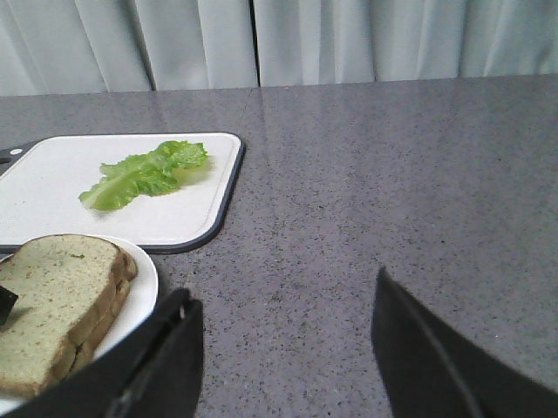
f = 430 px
- Please identify which of the point at x=65, y=351 and the point at x=38, y=77 is nearest the camera.
= point at x=65, y=351
- Please identify which of the point at x=511, y=283 and the point at x=554, y=383 is nearest the camera.
= point at x=554, y=383
- Please identify which of the point at x=121, y=70 and the point at x=448, y=104 is nearest the camera.
= point at x=448, y=104
